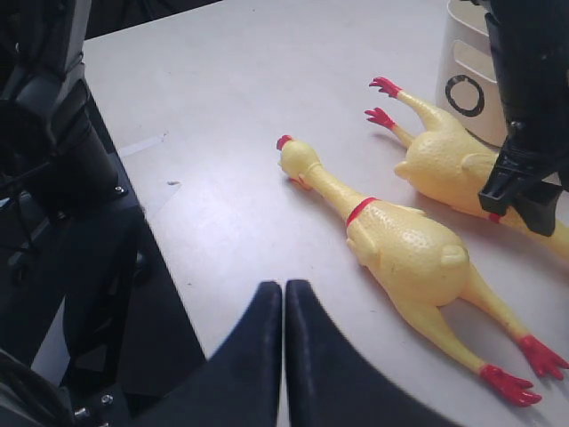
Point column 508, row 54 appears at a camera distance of 319 millimeters.
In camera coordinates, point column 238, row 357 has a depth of 79 millimeters.
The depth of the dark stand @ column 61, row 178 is 483 millimeters.
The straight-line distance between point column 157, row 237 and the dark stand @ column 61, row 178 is 122 millimeters.
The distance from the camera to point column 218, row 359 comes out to 78 millimeters.
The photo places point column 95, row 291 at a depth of 478 millimeters.
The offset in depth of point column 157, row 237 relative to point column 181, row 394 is 452 millimeters.
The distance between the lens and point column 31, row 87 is 392 millimeters.
